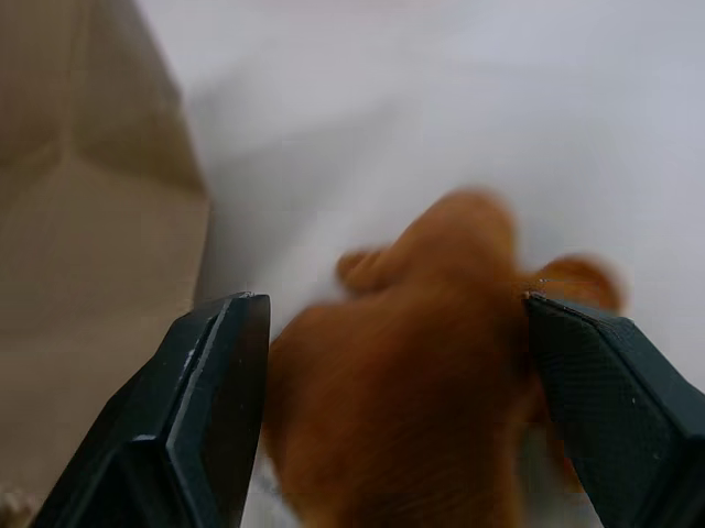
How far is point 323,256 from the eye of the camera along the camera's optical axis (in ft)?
0.514

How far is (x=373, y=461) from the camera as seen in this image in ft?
0.247

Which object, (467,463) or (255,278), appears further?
(255,278)

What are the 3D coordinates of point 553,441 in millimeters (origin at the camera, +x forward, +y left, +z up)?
(100, -48, -42)

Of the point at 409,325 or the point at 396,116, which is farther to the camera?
the point at 396,116

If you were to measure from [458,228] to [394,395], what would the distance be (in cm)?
4.7

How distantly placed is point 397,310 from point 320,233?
3.16 inches

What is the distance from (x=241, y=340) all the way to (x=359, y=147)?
0.132m

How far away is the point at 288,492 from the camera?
8.2 centimetres

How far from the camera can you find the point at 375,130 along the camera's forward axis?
0.636ft

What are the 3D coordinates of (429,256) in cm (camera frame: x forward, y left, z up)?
(10.1, -1.9, 0.2)

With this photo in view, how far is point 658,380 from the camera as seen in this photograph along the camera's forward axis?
6.3cm

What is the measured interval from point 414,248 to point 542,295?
0.031 m

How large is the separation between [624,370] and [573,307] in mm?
18

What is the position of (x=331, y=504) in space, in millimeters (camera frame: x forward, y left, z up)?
(76, 3, -43)

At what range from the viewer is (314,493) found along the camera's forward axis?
3.08 inches

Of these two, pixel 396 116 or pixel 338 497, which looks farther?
pixel 396 116

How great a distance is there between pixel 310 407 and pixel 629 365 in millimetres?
55

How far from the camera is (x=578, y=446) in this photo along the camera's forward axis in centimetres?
7.6

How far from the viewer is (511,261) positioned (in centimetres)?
10.7

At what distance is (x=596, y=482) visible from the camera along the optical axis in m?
0.071
